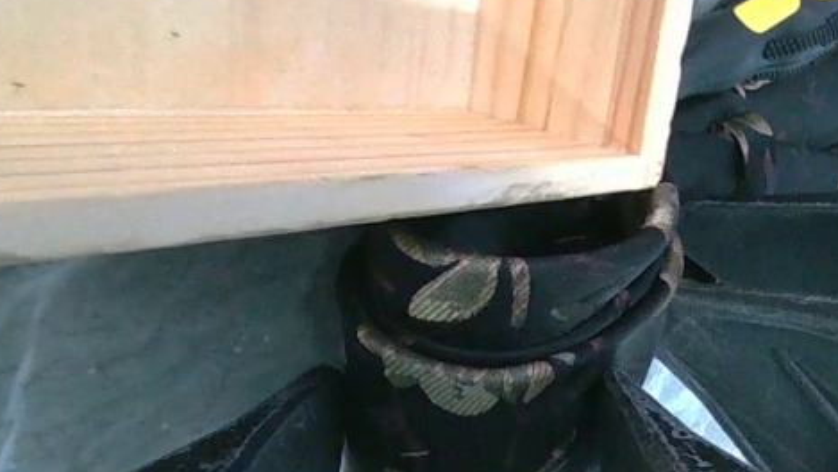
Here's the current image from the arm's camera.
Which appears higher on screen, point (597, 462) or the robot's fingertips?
the robot's fingertips

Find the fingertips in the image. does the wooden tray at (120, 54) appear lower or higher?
higher

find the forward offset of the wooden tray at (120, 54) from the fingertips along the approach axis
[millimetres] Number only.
16

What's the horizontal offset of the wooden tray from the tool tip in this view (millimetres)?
50 left

